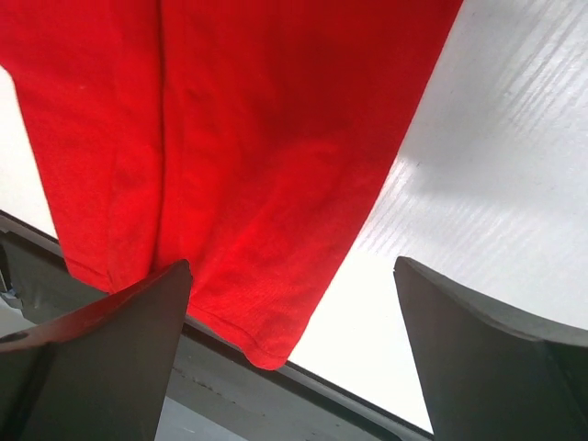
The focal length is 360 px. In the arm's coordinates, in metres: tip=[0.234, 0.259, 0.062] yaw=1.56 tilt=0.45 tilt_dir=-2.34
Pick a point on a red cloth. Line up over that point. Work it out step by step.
Red cloth: pixel (221, 135)
Spot straight below the gripper: (323, 207)
Error right in the image ≈ -0.055 m
Error up in the image ≈ 0.032 m
Image right, in the arm's axes = (cos(yaw), sin(yaw)) = (cos(1.56), sin(1.56)) = (0.011, 1.000)
Image up, in the arm's axes = (-sin(yaw), cos(yaw)) = (-1.000, 0.011)
Move = error right × image right + error up × image up = -0.055 × (0.011, 1.000) + 0.032 × (-1.000, 0.011) = (-0.033, -0.055) m
Target = tip + move = (0.234, 0.259) + (-0.033, -0.055) = (0.201, 0.204) m
Distance to move = √((-0.033)² + (-0.055)²) = 0.064 m
Lined up before the move (within 0.02 m)? 0.064 ≥ 0.02, so no
